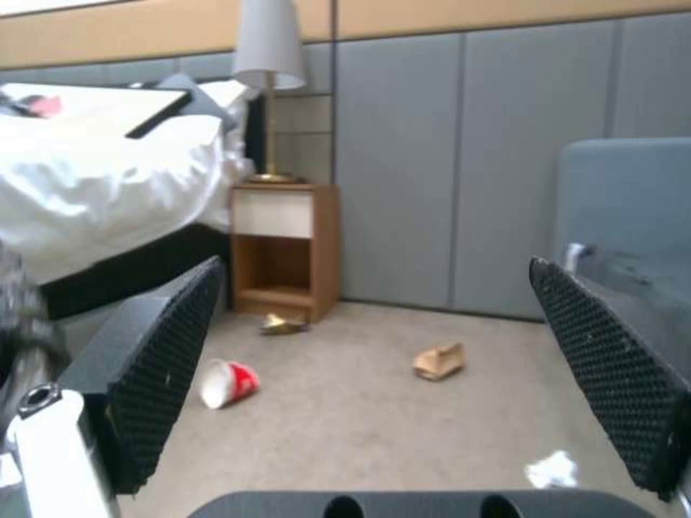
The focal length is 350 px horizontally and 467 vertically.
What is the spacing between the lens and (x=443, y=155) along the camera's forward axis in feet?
4.86

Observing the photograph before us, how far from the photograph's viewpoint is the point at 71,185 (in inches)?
32.14

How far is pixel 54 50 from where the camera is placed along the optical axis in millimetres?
1782

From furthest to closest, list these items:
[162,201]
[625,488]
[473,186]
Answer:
[473,186], [162,201], [625,488]

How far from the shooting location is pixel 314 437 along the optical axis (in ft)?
2.64

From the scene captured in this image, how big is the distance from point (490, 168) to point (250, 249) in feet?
3.42

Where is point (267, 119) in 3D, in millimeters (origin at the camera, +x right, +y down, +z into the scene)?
(-349, -462, 1546)

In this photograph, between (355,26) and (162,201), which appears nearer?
(162,201)

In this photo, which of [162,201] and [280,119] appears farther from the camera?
[280,119]

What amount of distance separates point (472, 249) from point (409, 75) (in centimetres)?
61.5

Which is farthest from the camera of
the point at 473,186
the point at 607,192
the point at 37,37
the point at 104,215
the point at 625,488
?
the point at 37,37

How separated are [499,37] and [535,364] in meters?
0.95

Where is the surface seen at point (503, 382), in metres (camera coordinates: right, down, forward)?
(0.468, 0.276, 1.037)

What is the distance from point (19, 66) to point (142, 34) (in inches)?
30.53

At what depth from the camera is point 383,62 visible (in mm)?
1488

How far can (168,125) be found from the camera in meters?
1.15

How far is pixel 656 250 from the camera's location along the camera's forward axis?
1201 mm

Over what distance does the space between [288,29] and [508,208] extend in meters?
1.05

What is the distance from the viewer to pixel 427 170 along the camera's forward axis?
1.50 metres

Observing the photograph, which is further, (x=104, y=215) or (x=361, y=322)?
(x=361, y=322)

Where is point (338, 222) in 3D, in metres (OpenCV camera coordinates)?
(-0.035, -0.124, 1.594)

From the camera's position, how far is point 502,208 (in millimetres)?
1452

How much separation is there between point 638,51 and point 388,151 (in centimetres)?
95.6
